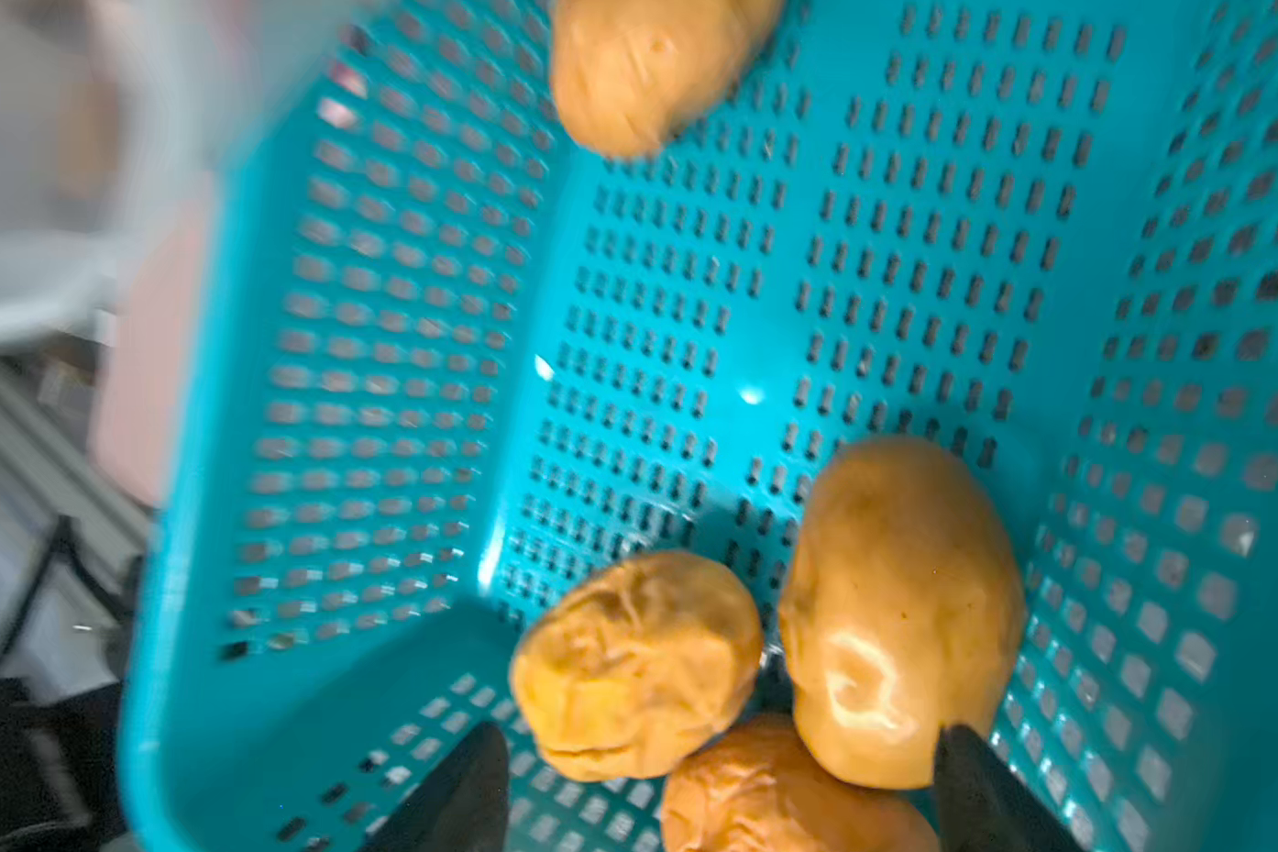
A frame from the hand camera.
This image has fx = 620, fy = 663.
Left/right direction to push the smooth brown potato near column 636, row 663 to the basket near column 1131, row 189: right.
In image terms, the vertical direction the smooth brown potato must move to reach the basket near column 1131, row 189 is up.
